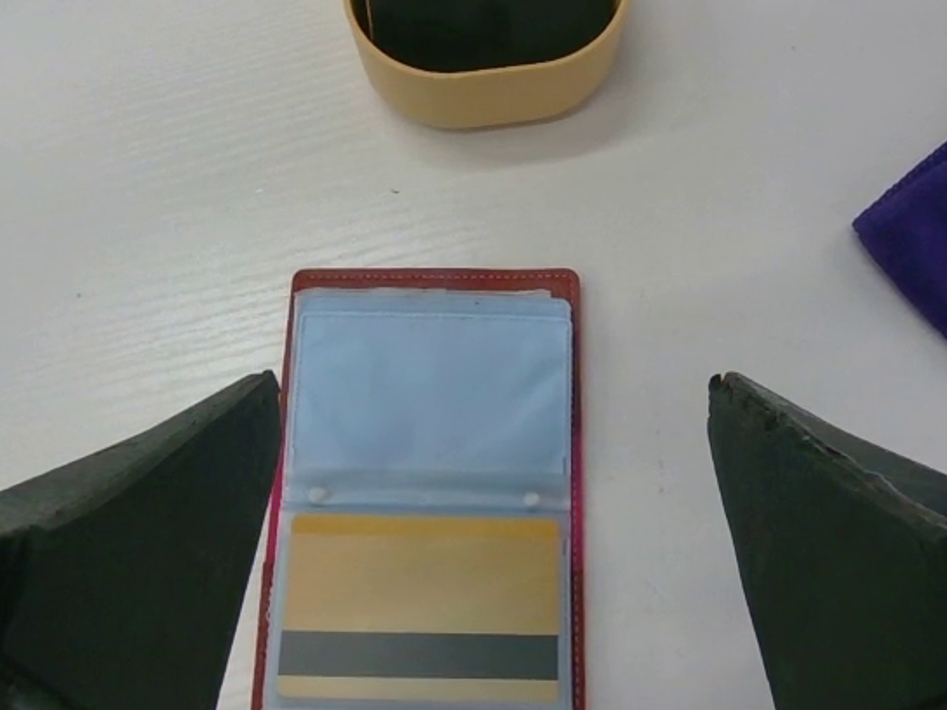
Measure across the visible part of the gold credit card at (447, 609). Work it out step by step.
True span ≈ 8.6 cm
Endpoints: (284, 605), (561, 612)
Span in pixels = √((561 - 284)² + (612 - 605)²) = 277 px
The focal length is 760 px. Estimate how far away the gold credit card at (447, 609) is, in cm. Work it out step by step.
Depth = focal length · true span / span in pixels = 760 · 8.6 / 277 = 23.6 cm
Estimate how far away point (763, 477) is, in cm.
11.8
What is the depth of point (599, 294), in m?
0.273
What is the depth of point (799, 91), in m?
0.297
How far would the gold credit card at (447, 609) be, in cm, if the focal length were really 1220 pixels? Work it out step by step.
Depth = focal length · true span / span in pixels = 1220 · 8.6 / 277 = 37.9 cm
